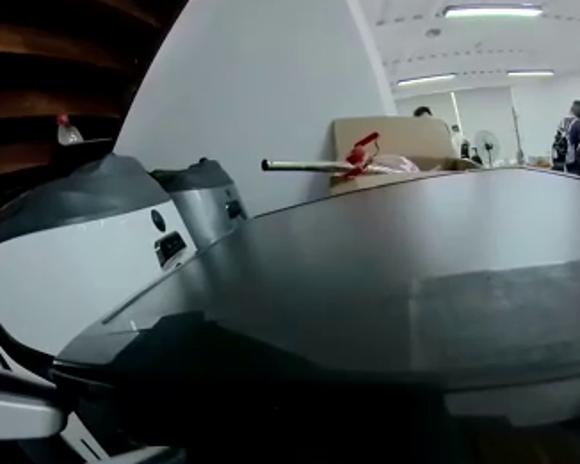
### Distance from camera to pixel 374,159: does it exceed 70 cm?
Yes.

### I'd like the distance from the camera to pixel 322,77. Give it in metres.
1.411 m.

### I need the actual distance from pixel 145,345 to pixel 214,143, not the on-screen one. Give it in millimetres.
1553 mm.

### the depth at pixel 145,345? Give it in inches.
4.7 in.

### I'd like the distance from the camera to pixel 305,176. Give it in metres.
1.542 m.

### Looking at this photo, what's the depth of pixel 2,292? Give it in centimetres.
29.3 cm.

